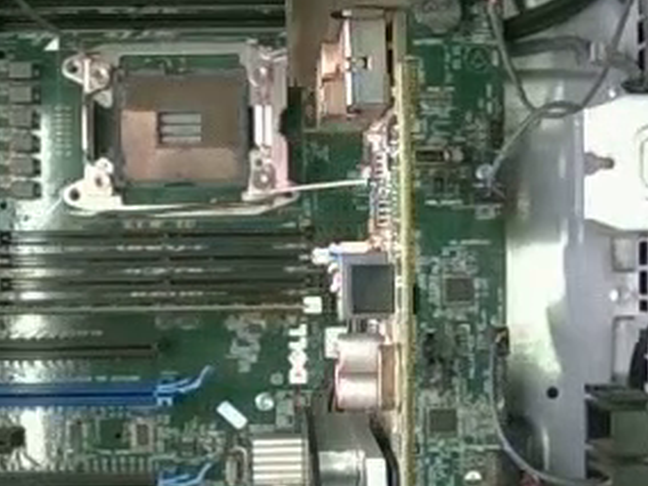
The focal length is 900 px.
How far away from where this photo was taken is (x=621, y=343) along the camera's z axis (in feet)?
1.38

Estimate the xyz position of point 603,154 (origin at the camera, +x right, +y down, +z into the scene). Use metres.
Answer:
(0.100, -0.031, 0.325)

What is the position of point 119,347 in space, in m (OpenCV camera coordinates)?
(-0.089, 0.046, 0.390)

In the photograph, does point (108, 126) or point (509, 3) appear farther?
point (509, 3)

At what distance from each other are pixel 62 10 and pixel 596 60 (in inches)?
9.50

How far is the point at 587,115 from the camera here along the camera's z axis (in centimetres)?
32.5

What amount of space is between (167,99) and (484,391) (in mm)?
191

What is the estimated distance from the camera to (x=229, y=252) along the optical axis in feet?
1.30

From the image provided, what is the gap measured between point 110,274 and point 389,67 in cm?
27.7

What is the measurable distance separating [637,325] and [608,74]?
4.57 inches

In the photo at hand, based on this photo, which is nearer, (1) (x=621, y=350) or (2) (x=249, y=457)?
(2) (x=249, y=457)

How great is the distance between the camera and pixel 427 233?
0.40 m

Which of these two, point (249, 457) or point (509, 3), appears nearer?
point (249, 457)

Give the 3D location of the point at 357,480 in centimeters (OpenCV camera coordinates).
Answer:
(0.5, 3.6, 13.3)

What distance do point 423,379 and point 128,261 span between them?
0.462 ft

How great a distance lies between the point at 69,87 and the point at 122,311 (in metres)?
0.10

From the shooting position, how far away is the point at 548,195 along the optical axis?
0.42m

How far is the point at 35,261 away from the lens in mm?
393

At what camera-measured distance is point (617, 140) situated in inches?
12.79

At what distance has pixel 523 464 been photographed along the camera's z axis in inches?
15.69

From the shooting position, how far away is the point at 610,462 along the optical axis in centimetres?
33.2
